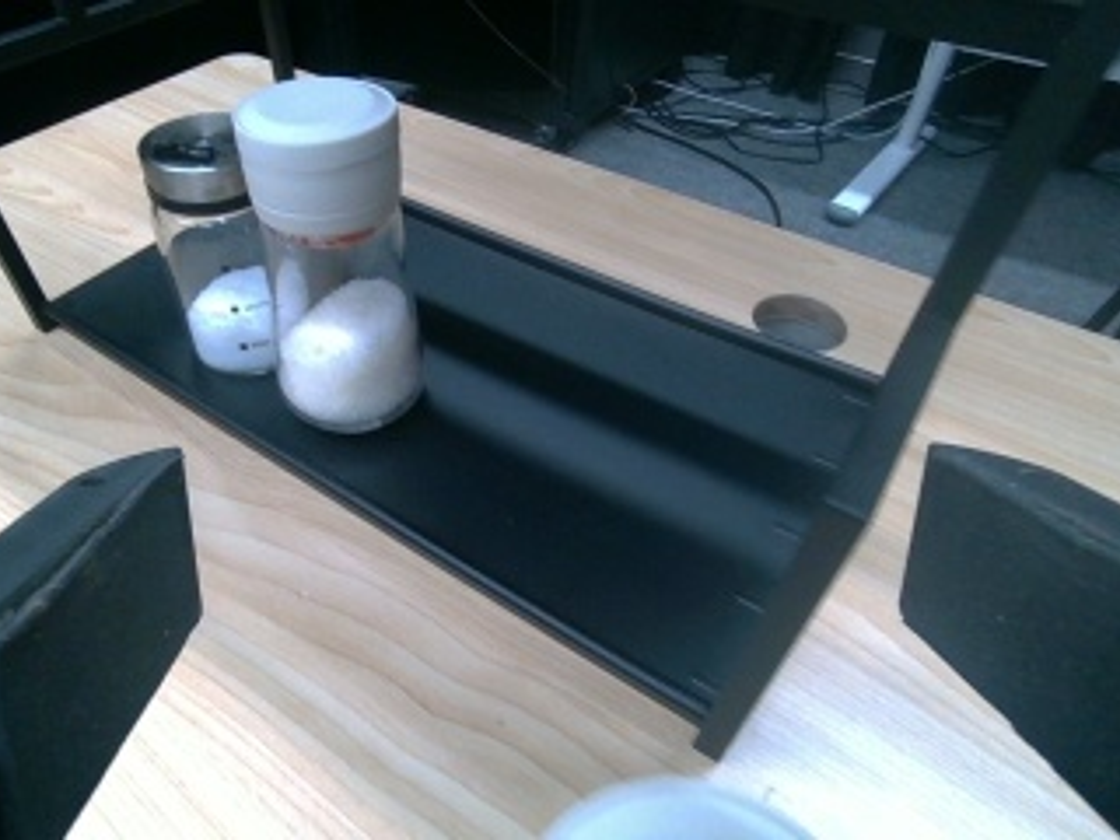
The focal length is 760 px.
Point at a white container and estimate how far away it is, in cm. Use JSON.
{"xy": [320, 124], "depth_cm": 25.2}
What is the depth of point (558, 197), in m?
0.509
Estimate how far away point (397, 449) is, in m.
0.338
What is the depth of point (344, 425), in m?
0.332
